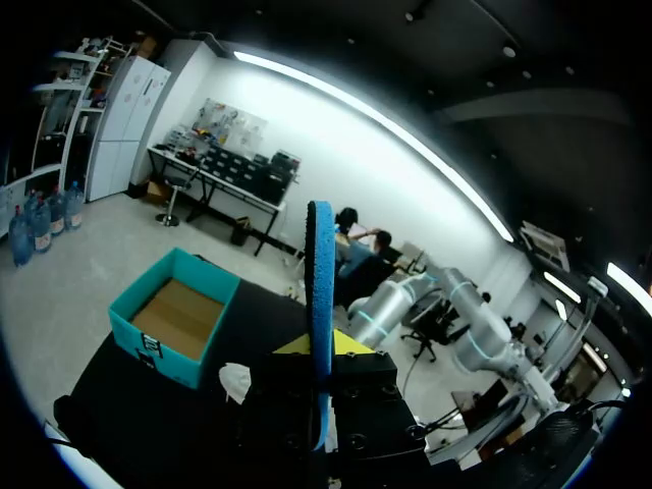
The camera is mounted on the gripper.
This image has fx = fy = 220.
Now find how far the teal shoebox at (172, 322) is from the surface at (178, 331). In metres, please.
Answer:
0.041
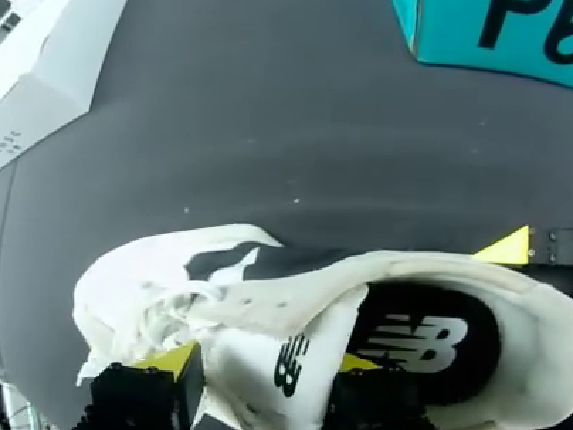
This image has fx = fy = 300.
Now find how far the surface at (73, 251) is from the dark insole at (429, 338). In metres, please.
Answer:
0.315
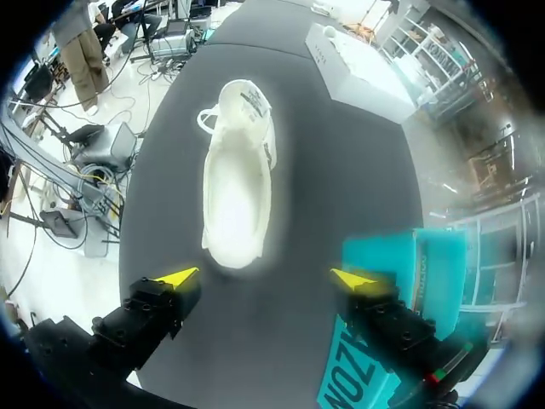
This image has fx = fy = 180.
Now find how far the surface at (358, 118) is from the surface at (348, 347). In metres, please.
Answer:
0.514
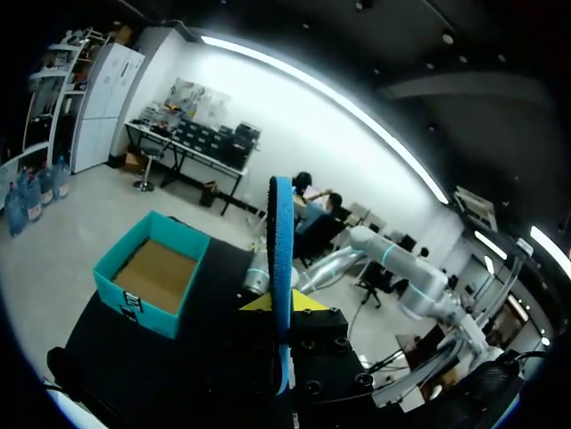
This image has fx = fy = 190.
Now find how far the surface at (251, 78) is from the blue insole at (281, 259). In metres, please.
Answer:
3.358
